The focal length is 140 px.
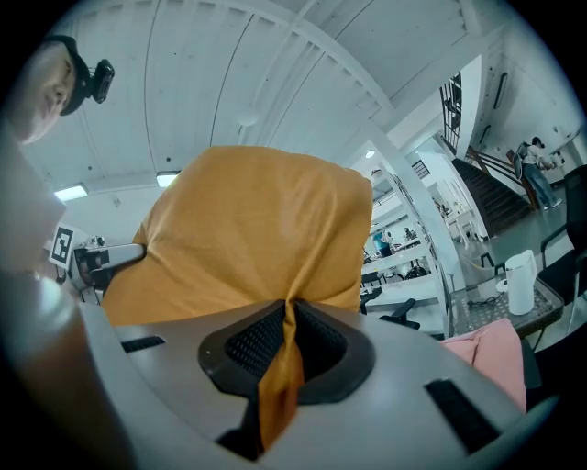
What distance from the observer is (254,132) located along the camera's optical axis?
143.9 cm

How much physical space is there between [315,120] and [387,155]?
1.064m

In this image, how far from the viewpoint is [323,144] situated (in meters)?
1.935

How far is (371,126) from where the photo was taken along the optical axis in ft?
5.172

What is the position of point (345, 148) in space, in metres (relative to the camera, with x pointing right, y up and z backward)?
(0.838, 1.389, -2.047)

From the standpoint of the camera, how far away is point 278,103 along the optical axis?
1175 mm

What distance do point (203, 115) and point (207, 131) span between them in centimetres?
20.7

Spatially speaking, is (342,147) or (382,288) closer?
(382,288)

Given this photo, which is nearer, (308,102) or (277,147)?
(308,102)

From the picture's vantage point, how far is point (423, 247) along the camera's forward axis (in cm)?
108.3

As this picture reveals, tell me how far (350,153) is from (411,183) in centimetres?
105.8

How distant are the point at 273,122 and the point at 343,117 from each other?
0.967 m

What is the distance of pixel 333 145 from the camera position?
1.991 m

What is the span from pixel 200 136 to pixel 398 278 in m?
3.253

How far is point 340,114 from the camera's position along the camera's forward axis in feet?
4.824

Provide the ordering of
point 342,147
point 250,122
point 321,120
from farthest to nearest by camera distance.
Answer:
point 342,147 → point 321,120 → point 250,122

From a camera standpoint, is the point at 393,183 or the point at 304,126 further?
the point at 304,126

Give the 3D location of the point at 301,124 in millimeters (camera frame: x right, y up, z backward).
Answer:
(78, 1364, -1514)

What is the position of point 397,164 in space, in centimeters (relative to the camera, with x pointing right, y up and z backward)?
(131.0, 85.1, -143.8)

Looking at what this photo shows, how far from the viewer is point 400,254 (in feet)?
4.267

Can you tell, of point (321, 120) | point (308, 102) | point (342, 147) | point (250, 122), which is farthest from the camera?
point (342, 147)

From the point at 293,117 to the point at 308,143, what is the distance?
1.676ft

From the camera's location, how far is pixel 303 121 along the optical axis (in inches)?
58.18
